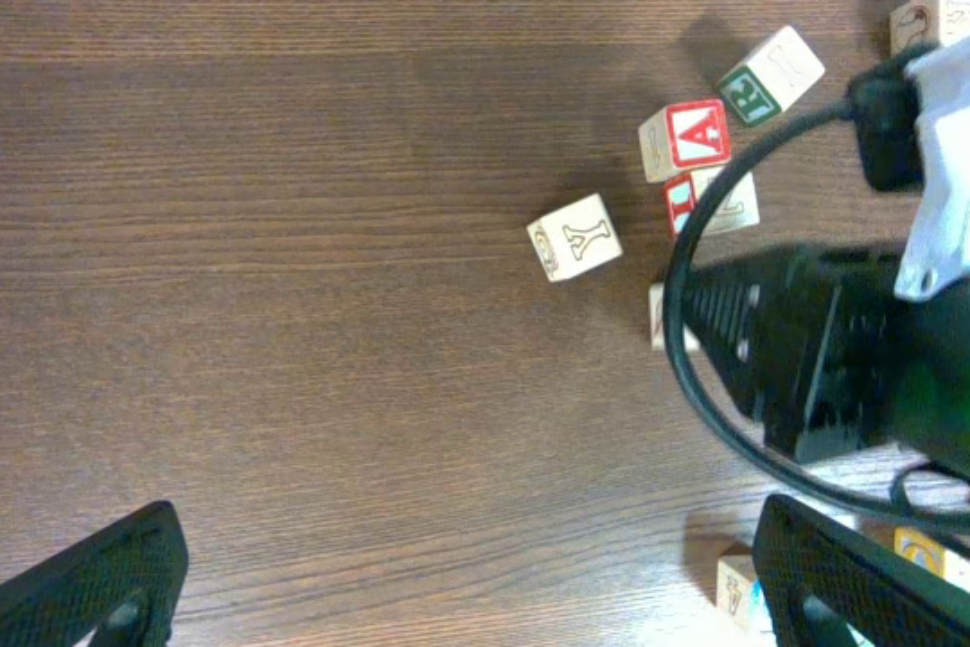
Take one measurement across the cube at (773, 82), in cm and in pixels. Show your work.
Physical span ~ 3.2 cm
Edge pixels: (749, 53), (792, 104)
Span in the image = sqrt((792 - 749)**2 + (104 - 53)**2) = 67 px
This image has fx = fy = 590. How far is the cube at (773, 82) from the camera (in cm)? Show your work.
Distance from the camera = focal length * physical span / span in the image = 590 * 3.2 / 67 = 28.2 cm
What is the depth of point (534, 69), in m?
0.295
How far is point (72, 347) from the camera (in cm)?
26.9
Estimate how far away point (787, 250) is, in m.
0.193
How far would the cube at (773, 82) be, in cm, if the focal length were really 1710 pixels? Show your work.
Distance from the camera = focal length * physical span / span in the image = 1710 * 3.2 / 67 = 81.7 cm
